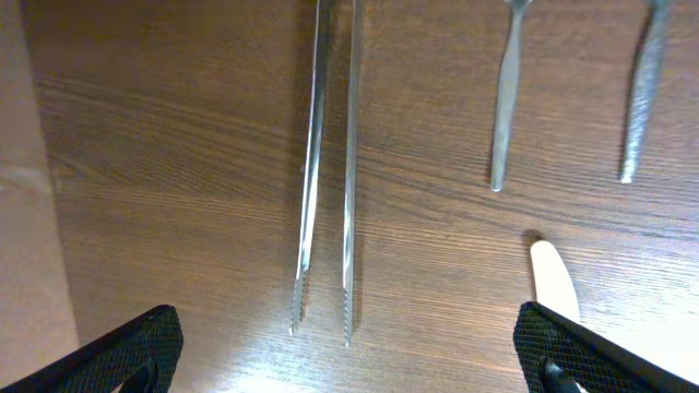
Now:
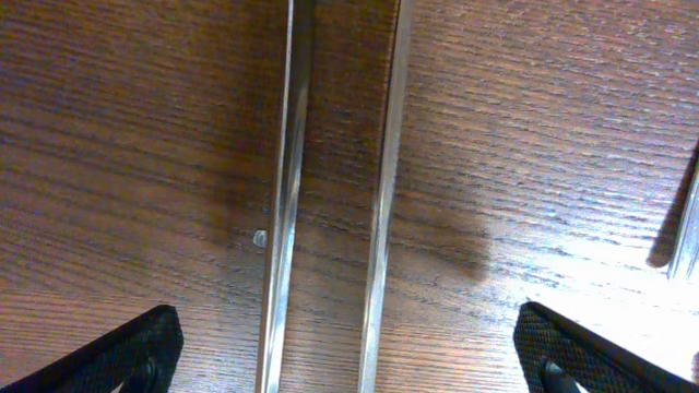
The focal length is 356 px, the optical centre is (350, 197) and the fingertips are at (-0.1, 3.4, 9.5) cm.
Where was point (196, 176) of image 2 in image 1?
[279, 141]
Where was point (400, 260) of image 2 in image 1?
[365, 180]
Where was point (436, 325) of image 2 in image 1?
[385, 215]
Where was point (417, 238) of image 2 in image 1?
[372, 168]
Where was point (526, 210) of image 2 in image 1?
[422, 155]
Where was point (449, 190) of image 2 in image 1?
[384, 146]
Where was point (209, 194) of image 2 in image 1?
[284, 149]
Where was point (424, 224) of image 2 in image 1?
[375, 161]
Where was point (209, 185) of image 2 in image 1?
[284, 145]
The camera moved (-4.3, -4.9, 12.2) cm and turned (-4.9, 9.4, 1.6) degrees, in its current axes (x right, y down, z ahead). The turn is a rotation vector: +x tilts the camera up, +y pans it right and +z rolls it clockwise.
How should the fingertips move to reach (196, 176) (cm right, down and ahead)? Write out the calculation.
Same point in image 1: (279, 141)
Lens distortion: small
Without the rotation = (279, 141) rotated by (4.9, -9.4, -1.6) degrees = (212, 109)
Parallax in y = 109 - 176 = -67 px
Pixels from centre = 109 - 197 = -88 px
Depth = (focal length · move down - pixels from centre · move ahead) / parallax = (356 · (-4.9) - (-88) · 12.2) / (-67) = (-1744.4 - (-1073.6)) / (-67) = -670.8 / (-67) = 10.0 cm
Right of the camera = (x - centre x) · depth / focal length = (196 - 350) · 10.0 / 356 = -4.3 cm
Down from the camera = (y - centre y) · depth / focal length = (176 - 197) · 10.0 / 356 = -0.6 cm
From the fingertips = (right, down, depth) - fingertips = (-4.3, -0.6, 10.0) - (-0.1, 3.4, 9.5) = (-4.2, -4.0, 0.5) cm
Would closing now pinch that exact spot? no
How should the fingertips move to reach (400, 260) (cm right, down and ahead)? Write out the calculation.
Same point in image 1: (365, 180)
Lens distortion: small
Without the rotation = (365, 180) rotated by (4.9, -9.4, -1.6) degrees = (305, 149)
Parallax in y = 149 - 260 = -111 px
Pixels from centre = 149 - 197 = -48 px
Depth = (focal length · move down - pixels from centre · move ahead) / parallax = (356 · (-4.9) - (-48) · 12.2) / (-111) = (-1744.4 - (-585.6)) / (-111) = -1158.8 / (-111) = 10.4 cm
Right of the camera = (x - centre x) · depth / focal length = (400 - 350) · 10.4 / 356 = 1.5 cm
Down from the camera = (y - centre y) · depth / focal length = (260 - 197) · 10.4 / 356 = 1.8 cm
From the fingertips = (right, down, depth) - fingertips = (1.5, 1.8, 10.4) - (-0.1, 3.4, 9.5) = (1.6, -1.6, 0.9) cm
Would closing now pinch that exact spot? maybe
